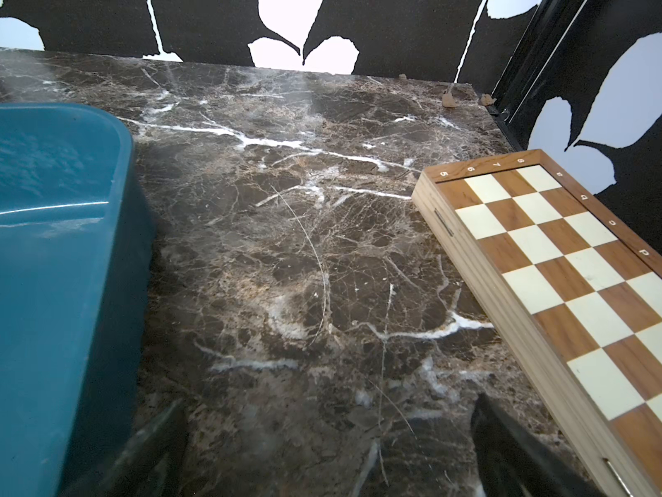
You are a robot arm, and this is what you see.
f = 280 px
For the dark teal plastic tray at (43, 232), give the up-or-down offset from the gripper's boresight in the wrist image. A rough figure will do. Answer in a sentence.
The gripper's vertical error to the dark teal plastic tray, expressed in its own frame, is 2cm up.
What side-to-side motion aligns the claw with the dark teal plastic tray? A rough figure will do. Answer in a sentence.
The left-right offset of the dark teal plastic tray with respect to the end effector is 19cm left.
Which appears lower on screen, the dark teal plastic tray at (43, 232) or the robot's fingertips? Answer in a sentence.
In the 2D image, the robot's fingertips appear lower than the dark teal plastic tray at (43, 232).
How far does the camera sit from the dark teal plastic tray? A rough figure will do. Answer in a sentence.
The dark teal plastic tray is at a depth of 18cm.
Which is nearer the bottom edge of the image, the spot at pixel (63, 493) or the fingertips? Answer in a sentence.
The spot at pixel (63, 493) is nearer the bottom of the image than the fingertips.
